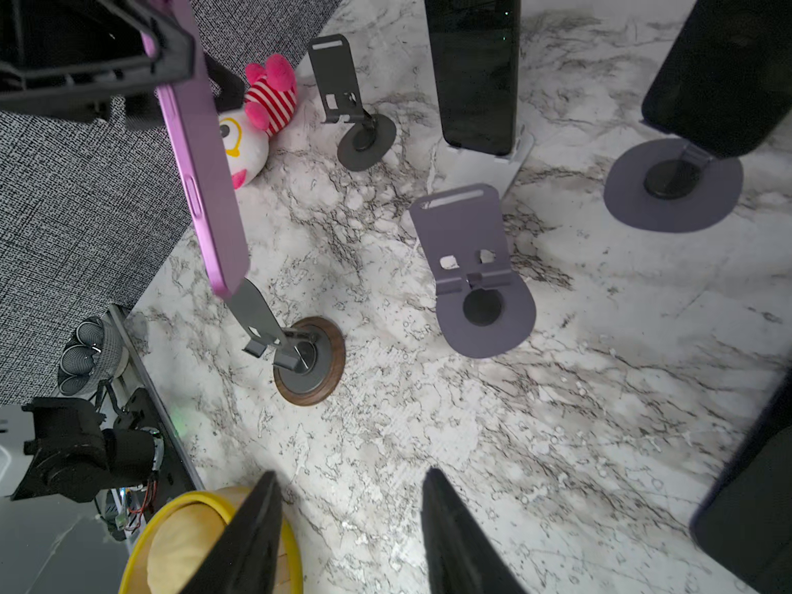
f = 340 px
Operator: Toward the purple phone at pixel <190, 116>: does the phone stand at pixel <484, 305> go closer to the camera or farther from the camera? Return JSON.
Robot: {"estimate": "closer"}
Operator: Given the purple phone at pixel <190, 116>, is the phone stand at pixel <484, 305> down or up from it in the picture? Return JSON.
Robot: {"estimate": "down"}
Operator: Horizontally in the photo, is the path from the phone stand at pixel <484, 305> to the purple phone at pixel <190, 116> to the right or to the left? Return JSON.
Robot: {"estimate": "left"}
